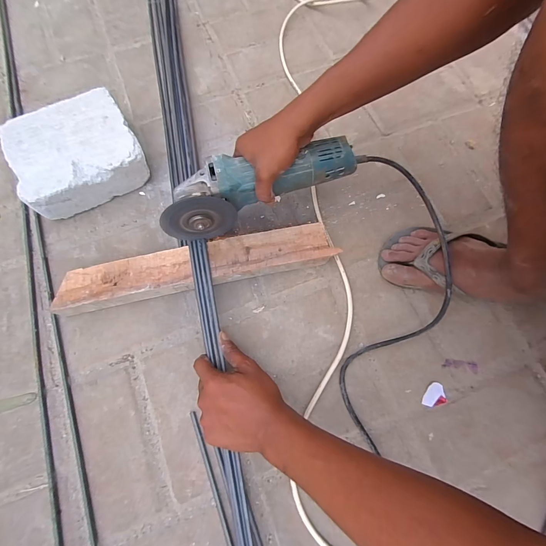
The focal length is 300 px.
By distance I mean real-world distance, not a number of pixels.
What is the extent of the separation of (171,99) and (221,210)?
36.6 cm

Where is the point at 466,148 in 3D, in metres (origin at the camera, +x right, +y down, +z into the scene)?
(0.358, -0.230, 0.562)

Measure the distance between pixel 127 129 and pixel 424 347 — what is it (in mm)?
574

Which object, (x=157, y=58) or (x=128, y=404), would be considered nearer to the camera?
(x=128, y=404)

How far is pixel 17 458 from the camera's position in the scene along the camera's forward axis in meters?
0.400

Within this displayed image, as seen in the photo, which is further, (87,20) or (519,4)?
(87,20)

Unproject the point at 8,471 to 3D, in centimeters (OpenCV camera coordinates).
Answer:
(-34.5, 25.9, 39.6)

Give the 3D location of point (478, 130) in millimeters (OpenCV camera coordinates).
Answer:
(391, -272, 579)

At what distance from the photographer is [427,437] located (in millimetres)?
414

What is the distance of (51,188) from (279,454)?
0.480m

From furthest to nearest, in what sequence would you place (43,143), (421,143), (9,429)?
(421,143)
(43,143)
(9,429)

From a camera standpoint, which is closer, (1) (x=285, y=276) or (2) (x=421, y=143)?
(1) (x=285, y=276)

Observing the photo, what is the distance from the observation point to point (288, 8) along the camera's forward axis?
691 millimetres

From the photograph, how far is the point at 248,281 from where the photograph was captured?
1.572ft

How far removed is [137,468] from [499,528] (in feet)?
1.295

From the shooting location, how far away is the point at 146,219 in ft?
1.713

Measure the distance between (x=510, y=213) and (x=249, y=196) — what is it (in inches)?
11.88

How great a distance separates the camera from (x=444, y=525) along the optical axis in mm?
202

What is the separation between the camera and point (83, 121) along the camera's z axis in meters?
0.492

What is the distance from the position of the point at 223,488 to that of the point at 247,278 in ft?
0.941

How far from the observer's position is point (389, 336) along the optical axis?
45.6 centimetres

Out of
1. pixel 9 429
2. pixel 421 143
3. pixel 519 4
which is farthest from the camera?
pixel 421 143

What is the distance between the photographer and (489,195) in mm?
530
